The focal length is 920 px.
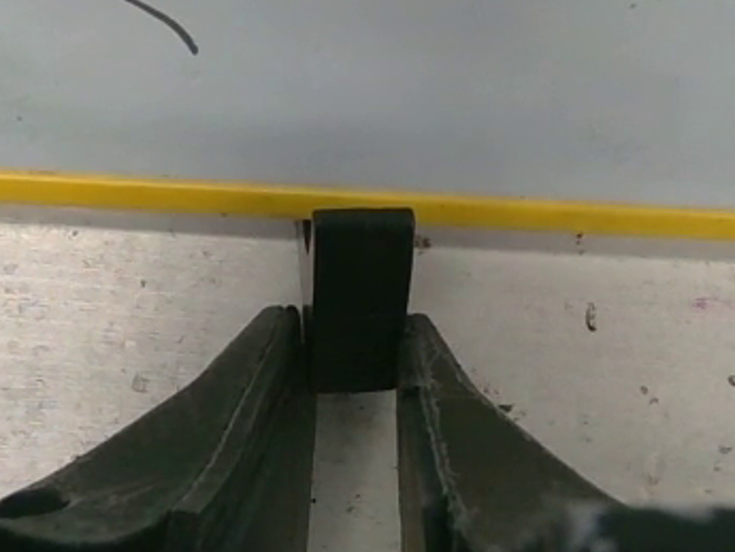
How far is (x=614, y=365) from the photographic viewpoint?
0.16 m

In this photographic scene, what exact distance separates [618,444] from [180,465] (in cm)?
9.8

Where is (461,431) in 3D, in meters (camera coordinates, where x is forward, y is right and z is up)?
(0.093, 0.009, -0.015)

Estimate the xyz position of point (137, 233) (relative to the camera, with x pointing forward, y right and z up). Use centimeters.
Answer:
(15.0, -3.7, 0.7)

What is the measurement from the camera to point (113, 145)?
139 millimetres

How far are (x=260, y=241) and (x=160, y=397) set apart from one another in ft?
0.10

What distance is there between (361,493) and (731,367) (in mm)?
69

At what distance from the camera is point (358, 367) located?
136 mm

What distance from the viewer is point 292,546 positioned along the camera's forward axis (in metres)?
0.12

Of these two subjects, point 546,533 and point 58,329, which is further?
point 58,329

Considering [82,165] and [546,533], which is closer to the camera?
[546,533]

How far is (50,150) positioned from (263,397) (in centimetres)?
6.1

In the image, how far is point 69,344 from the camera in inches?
5.91

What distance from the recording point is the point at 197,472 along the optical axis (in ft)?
0.27

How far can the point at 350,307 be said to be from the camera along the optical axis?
128 mm

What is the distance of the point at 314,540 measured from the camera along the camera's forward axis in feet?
0.51

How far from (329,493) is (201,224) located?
0.05 metres

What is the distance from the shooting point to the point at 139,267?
0.15m

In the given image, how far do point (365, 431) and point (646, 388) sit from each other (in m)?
0.05

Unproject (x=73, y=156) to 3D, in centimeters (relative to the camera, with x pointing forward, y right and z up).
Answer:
(14.1, -4.5, 1.8)
